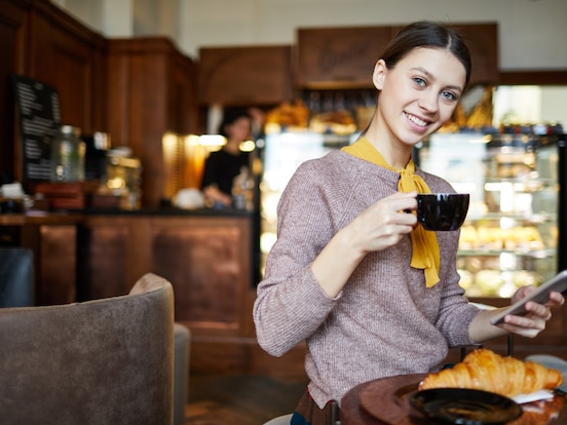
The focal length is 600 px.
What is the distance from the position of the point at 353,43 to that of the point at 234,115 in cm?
136

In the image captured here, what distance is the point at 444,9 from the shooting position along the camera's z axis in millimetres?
6209

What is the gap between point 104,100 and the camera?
550 centimetres

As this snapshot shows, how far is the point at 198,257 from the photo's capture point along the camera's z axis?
389 cm

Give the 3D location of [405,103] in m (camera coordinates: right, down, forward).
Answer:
(0.25, -0.22, 1.21)

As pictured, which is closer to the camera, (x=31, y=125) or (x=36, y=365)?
(x=36, y=365)

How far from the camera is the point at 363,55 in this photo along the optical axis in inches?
223

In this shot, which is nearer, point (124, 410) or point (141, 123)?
point (124, 410)

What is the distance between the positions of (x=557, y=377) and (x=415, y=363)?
308mm

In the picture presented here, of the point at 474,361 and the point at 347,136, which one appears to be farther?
the point at 347,136

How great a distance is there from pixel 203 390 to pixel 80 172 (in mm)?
1886

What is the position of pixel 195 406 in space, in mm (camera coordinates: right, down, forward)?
(-458, 1011, 3129)

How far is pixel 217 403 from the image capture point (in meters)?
3.16

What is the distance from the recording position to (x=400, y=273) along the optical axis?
3.86ft

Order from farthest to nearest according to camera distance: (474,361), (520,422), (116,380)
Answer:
(116,380) > (474,361) > (520,422)

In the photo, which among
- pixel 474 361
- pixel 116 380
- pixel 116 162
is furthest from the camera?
pixel 116 162

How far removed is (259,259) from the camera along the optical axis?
381cm

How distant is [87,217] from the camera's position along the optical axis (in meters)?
4.00

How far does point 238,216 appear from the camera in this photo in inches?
150

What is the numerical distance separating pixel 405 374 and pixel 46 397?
0.63 m

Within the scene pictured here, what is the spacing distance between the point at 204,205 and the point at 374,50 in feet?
7.57

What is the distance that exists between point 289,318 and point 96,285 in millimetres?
3282

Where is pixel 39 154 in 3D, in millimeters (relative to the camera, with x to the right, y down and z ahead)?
(-1673, -398, 4134)
